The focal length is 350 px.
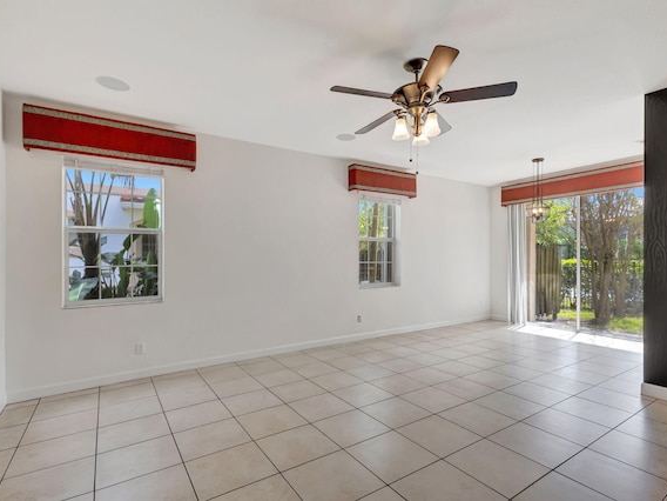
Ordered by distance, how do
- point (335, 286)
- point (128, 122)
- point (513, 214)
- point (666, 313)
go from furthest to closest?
point (513, 214) > point (335, 286) > point (128, 122) > point (666, 313)

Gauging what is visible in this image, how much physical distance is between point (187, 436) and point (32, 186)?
2.73 meters

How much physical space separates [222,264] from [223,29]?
2620mm

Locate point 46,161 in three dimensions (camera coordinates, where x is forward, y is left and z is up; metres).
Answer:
(3.40, 2.73, 0.84)

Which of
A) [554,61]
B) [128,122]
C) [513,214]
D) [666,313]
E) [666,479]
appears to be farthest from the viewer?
[513,214]

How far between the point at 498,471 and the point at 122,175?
4292 millimetres

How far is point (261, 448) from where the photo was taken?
94.3 inches

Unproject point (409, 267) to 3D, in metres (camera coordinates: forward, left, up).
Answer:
(5.90, -1.30, -0.29)

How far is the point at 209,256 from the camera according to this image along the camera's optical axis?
4175mm

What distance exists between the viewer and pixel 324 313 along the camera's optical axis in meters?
5.01

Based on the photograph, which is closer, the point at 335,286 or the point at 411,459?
the point at 411,459

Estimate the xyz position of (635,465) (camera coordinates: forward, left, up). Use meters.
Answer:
(2.10, -1.89, -1.34)

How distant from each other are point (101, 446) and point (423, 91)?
3.30 metres

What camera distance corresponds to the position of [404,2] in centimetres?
196

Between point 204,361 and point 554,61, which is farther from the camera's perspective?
point 204,361

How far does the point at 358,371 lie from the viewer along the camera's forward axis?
3932mm

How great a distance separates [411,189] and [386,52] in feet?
11.3

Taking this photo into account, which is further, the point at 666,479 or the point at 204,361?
the point at 204,361

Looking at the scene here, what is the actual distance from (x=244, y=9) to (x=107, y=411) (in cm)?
325

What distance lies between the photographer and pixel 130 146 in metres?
3.68

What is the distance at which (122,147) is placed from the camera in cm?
364

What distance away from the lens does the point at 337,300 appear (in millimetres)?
5122

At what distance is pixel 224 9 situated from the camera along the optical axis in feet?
6.79
